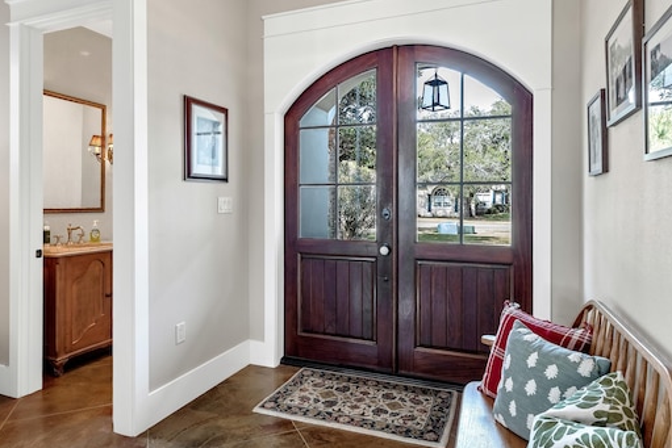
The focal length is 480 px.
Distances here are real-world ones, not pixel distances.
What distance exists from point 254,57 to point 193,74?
2.34 ft

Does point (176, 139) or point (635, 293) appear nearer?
point (635, 293)

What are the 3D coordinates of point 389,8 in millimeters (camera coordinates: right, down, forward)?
(341, -1382, 3105)

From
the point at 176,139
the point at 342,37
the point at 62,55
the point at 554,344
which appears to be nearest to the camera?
the point at 554,344

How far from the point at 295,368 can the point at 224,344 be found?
1.82 feet

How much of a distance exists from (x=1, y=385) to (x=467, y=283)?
2.97 meters

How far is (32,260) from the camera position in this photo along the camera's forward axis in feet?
9.43

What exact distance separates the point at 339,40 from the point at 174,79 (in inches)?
45.8

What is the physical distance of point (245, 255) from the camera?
3.50 m

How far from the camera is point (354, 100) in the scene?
131 inches

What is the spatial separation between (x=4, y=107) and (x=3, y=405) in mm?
1789

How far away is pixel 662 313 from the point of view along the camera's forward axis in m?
1.35

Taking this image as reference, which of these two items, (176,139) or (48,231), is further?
(48,231)

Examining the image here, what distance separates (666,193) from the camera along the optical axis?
132 cm

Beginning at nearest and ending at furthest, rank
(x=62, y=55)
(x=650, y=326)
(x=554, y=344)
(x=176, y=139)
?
(x=650, y=326)
(x=554, y=344)
(x=176, y=139)
(x=62, y=55)

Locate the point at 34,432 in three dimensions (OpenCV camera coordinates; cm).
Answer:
(-155, 107, 240)

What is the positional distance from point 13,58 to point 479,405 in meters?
3.16

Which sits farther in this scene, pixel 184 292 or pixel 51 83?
pixel 51 83

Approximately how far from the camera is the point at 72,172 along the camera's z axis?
399 cm

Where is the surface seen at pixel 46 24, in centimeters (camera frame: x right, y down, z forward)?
(-175, -121, 279)

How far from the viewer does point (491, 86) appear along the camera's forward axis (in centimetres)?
303

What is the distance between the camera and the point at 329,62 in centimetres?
326

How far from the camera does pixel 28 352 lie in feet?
9.41
